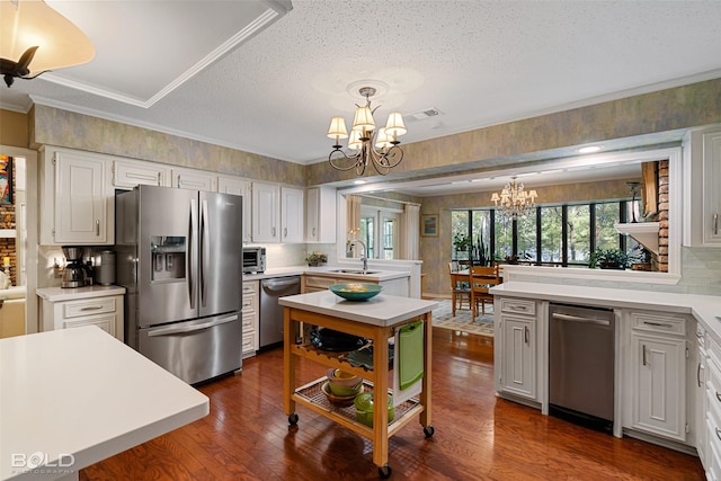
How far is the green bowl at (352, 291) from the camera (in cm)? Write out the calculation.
Edge pixels: (328, 288), (381, 289)
Physical span ≈ 36.4 cm
Span in the image = sqrt((381 - 328)^2 + (289 - 288)^2) = 53 px
Focal length ≈ 350 px
Distance from the camera = focal length * physical span / span in the image = 350 * 36.4 / 53 = 240.4 cm
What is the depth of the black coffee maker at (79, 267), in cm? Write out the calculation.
Edge pixels: (77, 246), (77, 287)
Physical span ≈ 36.6 cm
Span in the image = 287 - 246 = 41 px
Distance from the camera = focal length * physical span / span in the image = 350 * 36.6 / 41 = 312.4 cm
